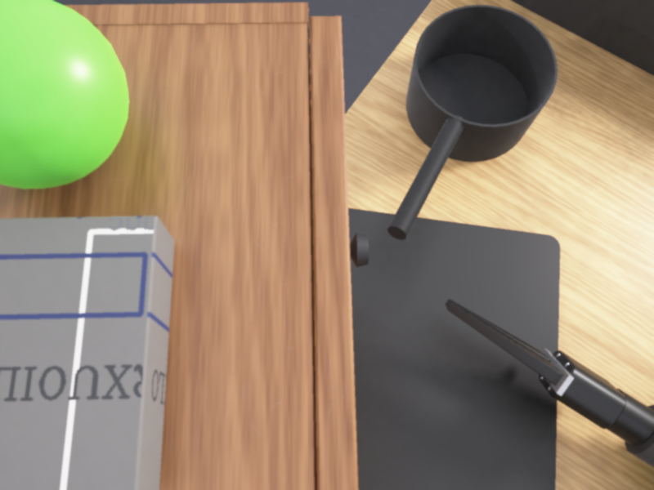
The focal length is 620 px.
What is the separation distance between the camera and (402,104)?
2.698 feet

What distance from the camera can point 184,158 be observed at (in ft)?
0.817

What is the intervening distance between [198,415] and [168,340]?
0.029 m

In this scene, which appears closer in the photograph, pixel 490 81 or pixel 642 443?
pixel 642 443

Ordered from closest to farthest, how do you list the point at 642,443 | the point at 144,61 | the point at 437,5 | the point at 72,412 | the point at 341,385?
the point at 72,412 < the point at 341,385 < the point at 144,61 < the point at 642,443 < the point at 437,5

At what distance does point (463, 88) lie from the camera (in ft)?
2.711

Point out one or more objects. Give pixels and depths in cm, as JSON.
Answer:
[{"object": "pot", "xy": [473, 86], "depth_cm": 82.8}]

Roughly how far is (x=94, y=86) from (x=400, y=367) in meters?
0.563

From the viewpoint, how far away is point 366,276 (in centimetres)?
74.2

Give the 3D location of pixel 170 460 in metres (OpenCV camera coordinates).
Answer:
(-0.054, 0.074, 0.212)

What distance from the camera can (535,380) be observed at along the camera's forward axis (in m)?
0.705

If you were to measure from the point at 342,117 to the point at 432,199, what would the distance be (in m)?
0.538

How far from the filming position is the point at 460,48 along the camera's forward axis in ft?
2.732

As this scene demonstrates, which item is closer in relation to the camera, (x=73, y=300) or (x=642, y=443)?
(x=73, y=300)

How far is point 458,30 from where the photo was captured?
79.6cm

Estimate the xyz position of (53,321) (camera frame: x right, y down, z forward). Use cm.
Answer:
(-8.8, 2.5, 19.9)

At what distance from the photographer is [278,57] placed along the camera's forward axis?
265mm

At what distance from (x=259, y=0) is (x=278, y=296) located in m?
1.580
